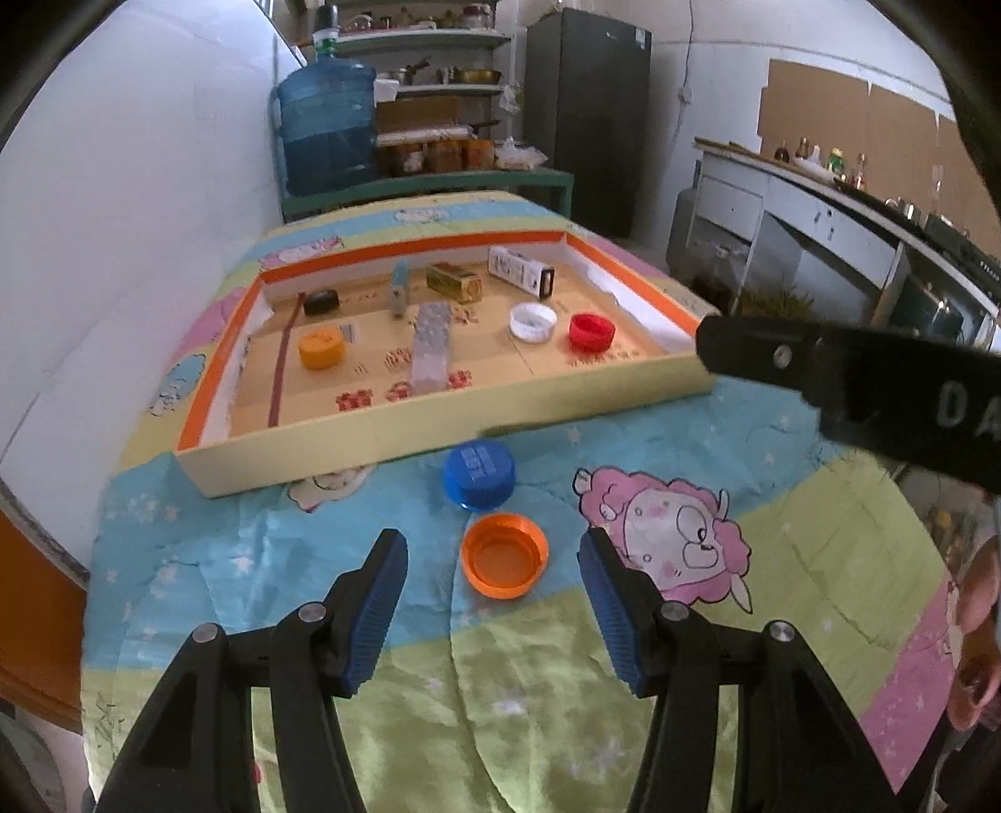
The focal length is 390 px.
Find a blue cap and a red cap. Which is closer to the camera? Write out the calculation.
Blue cap: at (480, 472), depth ≈ 15.3 cm
Red cap: at (590, 331), depth ≈ 24.9 cm
Comparison: 15.3 < 24.9
Closer to the camera: blue cap
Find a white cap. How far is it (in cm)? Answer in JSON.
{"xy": [532, 322], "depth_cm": 24.7}
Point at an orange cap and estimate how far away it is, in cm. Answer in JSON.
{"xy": [321, 348], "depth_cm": 20.6}
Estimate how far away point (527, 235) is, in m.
0.33
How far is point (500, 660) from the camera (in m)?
0.11
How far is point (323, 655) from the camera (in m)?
0.06
